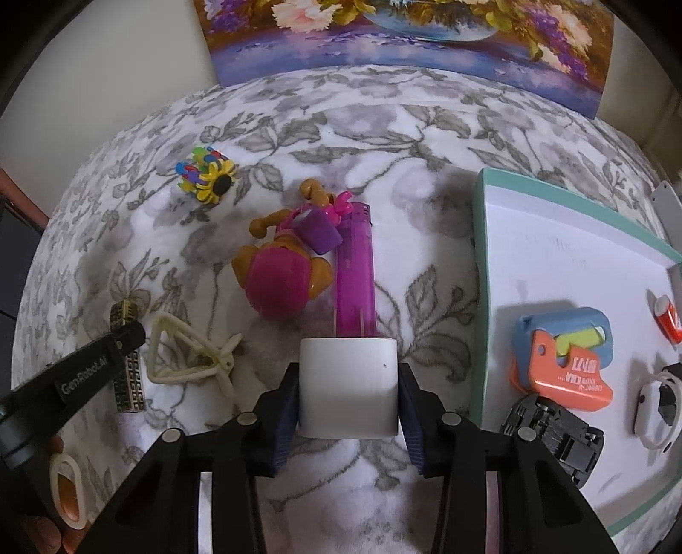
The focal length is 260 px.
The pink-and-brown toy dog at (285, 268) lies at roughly 4 inches from the camera.
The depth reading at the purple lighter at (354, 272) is 5 inches.
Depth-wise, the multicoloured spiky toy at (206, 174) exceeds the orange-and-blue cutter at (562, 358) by 2 inches.
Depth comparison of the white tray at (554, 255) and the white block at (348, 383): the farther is the white tray.
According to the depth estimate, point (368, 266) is 5 inches from the camera.
